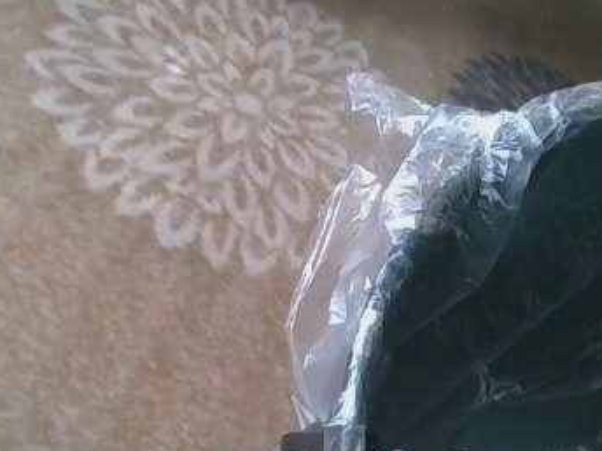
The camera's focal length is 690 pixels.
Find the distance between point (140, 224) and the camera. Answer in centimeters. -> 63.7 cm.
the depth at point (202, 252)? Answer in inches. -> 25.5 in.
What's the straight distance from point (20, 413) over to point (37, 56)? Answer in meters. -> 0.365 m.
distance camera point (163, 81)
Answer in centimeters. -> 74.7 cm.
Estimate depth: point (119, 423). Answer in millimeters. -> 528 mm.
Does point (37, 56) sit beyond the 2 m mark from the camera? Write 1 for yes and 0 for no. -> 0
